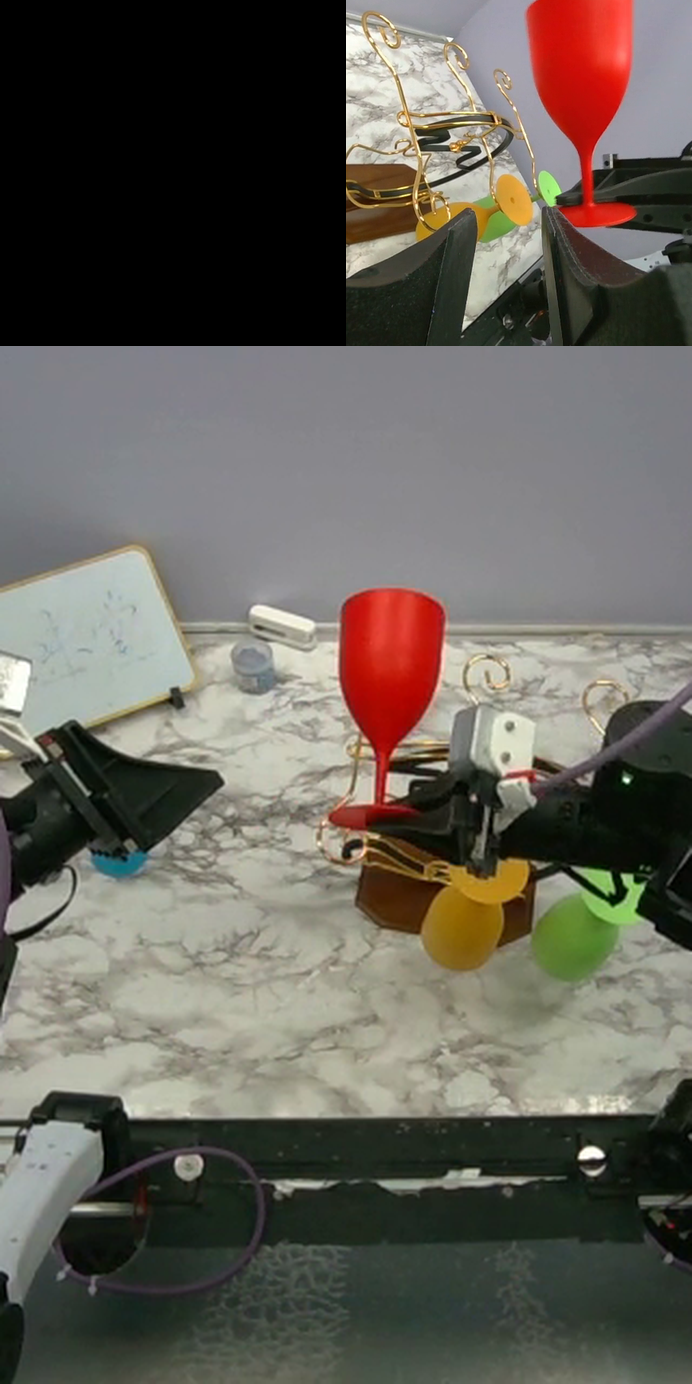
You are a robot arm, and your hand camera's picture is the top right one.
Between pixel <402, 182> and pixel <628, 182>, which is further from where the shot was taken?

Between pixel <628, 182> and pixel <402, 182>, the greater distance from the camera belongs to pixel <402, 182>.

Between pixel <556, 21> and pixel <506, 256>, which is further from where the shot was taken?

Between pixel <506, 256> and pixel <556, 21>, the greater distance from the camera belongs to pixel <506, 256>.

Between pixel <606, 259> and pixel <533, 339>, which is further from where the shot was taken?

Between pixel <533, 339> and pixel <606, 259>, the greater distance from the camera belongs to pixel <533, 339>.

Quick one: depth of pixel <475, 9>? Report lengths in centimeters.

Pixel <475, 9> sits 97.5 centimetres from the camera.

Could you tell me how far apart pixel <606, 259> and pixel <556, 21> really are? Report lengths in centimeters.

The real-world distance between pixel <606, 259> and pixel <556, 21> is approximately 17.6 centimetres.

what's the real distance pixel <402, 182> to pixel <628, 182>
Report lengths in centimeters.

The vector from pixel <402, 182> to pixel <628, 182> has a length of 46.2 centimetres.

